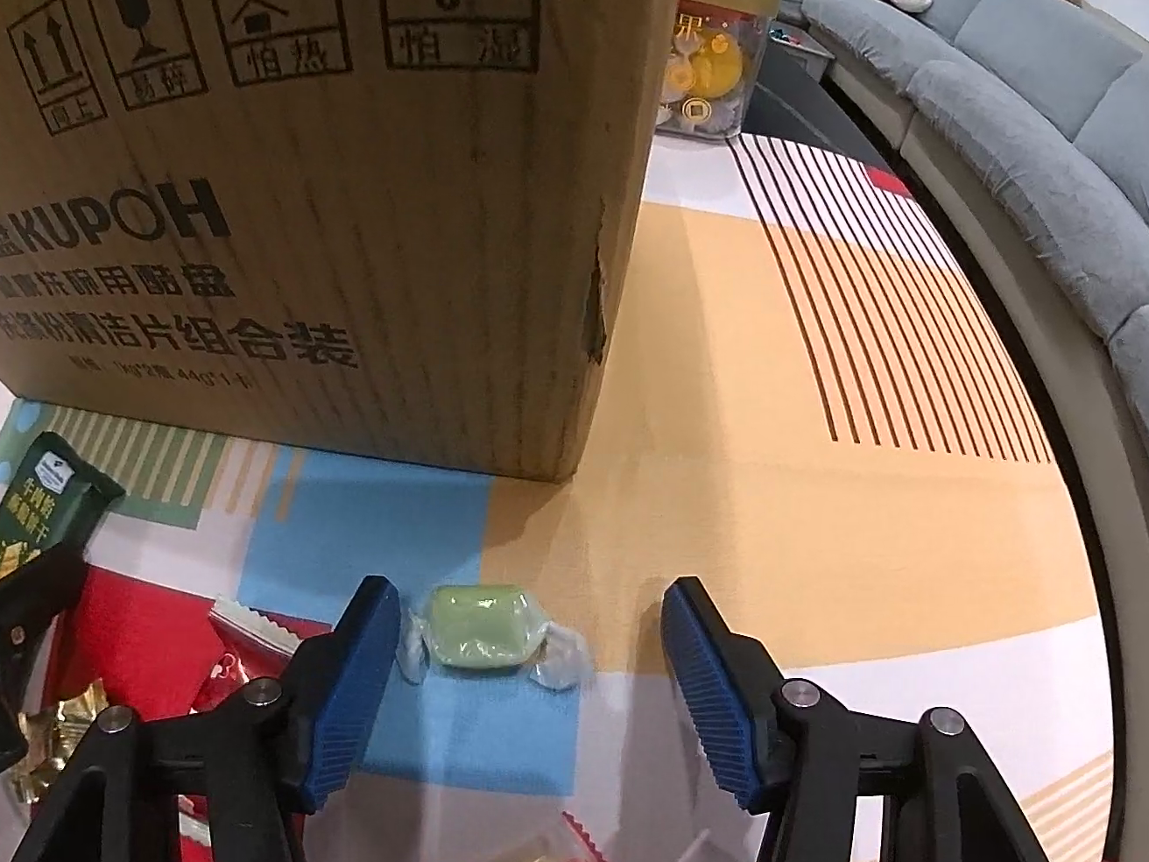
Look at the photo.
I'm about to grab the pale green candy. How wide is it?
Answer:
It's about 0.03 m across.
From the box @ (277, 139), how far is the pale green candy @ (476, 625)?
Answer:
About 0.10 m, straight-line.
